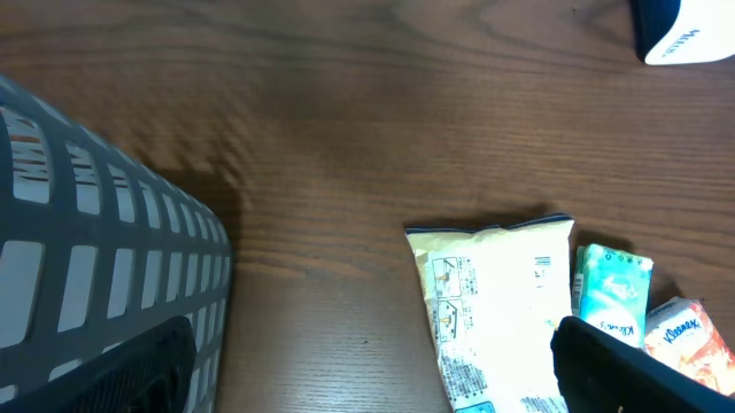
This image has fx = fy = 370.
Input: Once the picture is rotated 180 degrees, which would have the larger top-origin y pixel value, the teal packet seen at [613, 271] or the small orange-and-white snack packet seen at [685, 343]?
Output: the teal packet
Input: If this photo were printed on thin paper and viewed from the front, which side would the teal packet seen at [613, 271] be on, left or right?
Output: right
Input: Turning the camera which way, left or right, would succeed in moving the teal packet seen at [613, 271] toward the centre of the frame?
Output: right
Input: Would a small move of the gripper to the camera's left take it farther from the small orange-and-white snack packet seen at [685, 343]?
Output: yes
Input: If the left half of the photo were blacked out, could you still see the small orange-and-white snack packet seen at [685, 343]?
Output: yes
